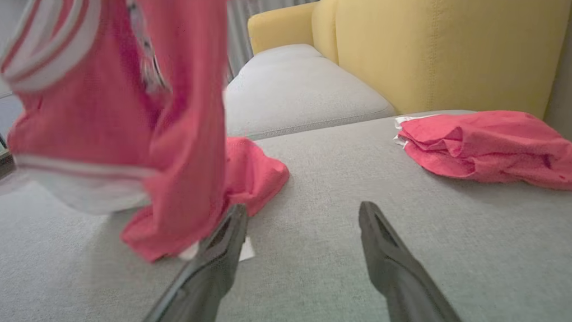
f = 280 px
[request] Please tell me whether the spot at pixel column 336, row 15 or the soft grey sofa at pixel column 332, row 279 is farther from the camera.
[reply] The spot at pixel column 336, row 15 is more distant.
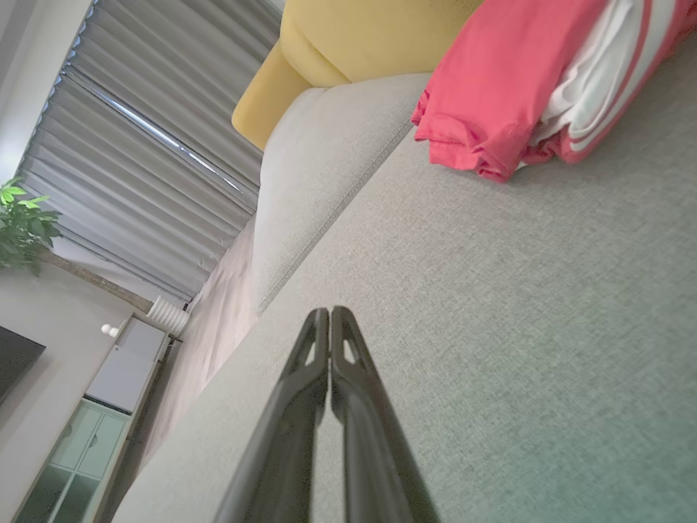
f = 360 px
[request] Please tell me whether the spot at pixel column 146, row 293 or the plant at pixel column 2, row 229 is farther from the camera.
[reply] The spot at pixel column 146, row 293 is more distant.
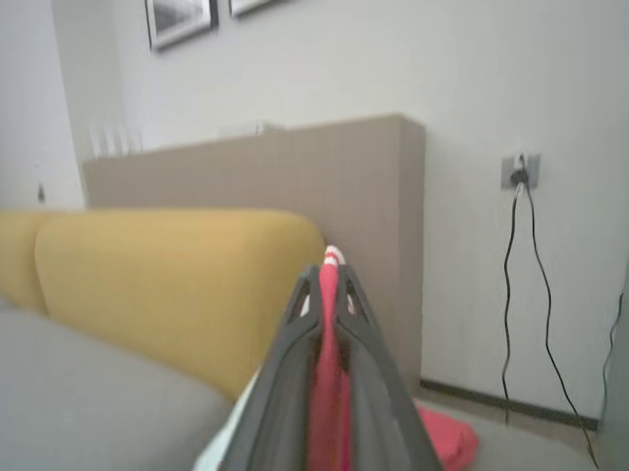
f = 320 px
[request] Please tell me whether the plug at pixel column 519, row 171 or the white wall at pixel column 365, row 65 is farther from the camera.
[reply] The white wall is more distant.
